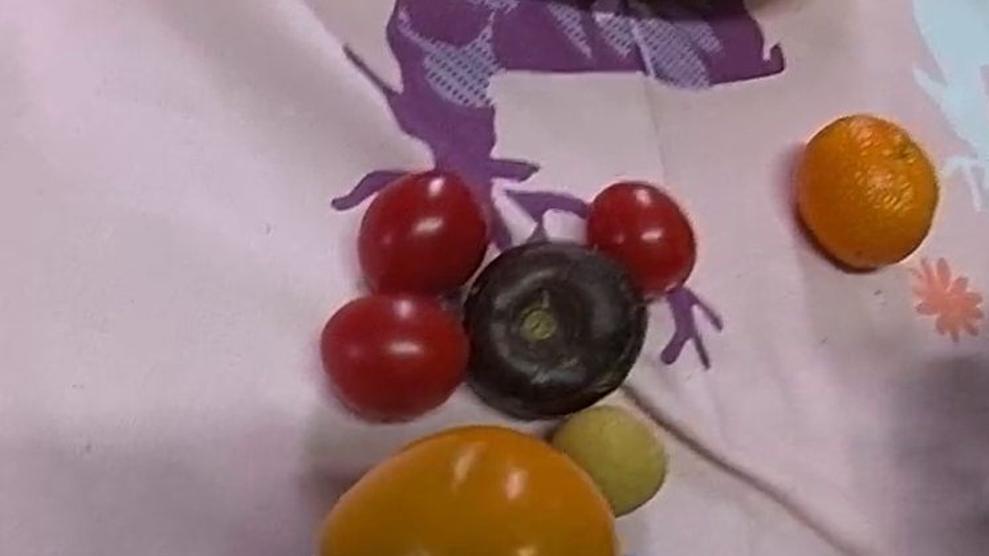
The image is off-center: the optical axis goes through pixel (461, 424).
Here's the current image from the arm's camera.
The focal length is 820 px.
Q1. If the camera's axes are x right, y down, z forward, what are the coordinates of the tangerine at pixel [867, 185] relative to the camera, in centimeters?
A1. [11.6, -5.7, 21.1]

